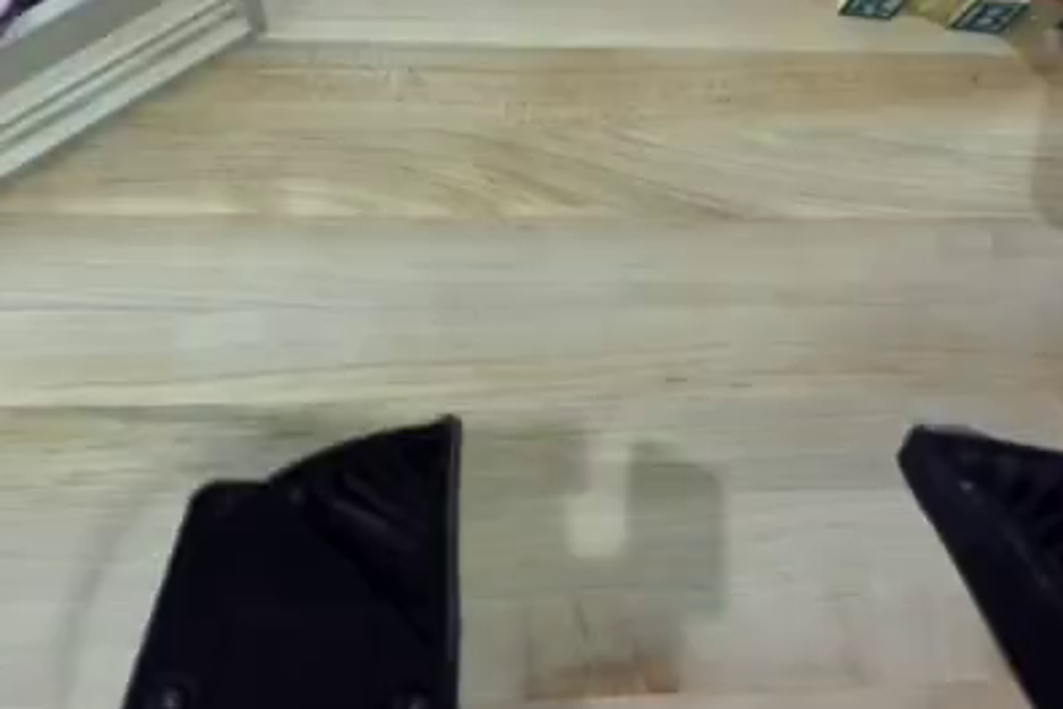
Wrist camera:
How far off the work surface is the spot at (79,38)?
about 1 in

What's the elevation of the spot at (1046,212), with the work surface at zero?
about 0 in

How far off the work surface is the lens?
about 18 in

